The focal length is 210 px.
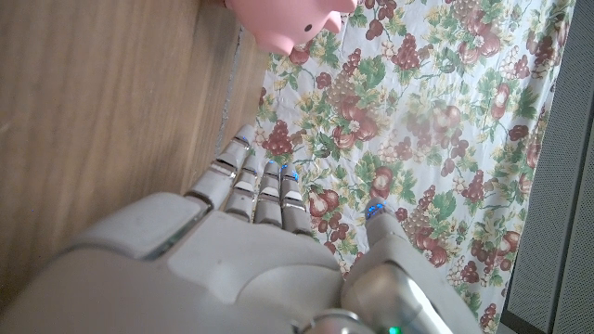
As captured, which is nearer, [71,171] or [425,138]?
[71,171]

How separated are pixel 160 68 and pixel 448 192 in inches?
28.32

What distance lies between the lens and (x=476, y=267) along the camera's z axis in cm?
63.4

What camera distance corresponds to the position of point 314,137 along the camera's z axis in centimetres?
57.1

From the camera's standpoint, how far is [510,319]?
114.3cm

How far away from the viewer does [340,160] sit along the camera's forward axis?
580 millimetres

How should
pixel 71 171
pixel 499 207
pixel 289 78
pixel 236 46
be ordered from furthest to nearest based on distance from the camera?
1. pixel 499 207
2. pixel 289 78
3. pixel 236 46
4. pixel 71 171

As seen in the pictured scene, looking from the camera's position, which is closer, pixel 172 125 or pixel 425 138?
pixel 172 125

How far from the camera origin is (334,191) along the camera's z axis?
0.58 meters

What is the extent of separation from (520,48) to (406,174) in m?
0.47

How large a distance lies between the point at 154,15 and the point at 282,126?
439mm

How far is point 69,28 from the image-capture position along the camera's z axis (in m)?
0.08

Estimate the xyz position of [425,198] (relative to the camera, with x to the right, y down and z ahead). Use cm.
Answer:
(36.5, 6.4, 60.7)

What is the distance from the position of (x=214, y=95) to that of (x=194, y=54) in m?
0.07

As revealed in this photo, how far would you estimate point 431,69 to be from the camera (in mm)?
583

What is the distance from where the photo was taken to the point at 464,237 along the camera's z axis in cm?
62.6

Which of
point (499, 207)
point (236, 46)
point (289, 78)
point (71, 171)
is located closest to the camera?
point (71, 171)

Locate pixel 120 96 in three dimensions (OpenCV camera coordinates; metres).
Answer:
(-0.101, -0.040, 0.116)

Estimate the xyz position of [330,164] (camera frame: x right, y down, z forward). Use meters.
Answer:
(0.085, -0.025, 0.579)

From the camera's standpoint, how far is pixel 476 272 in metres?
0.63

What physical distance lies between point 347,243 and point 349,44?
0.51 metres

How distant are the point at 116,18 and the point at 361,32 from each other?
0.60 m

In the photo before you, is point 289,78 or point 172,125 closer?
point 172,125
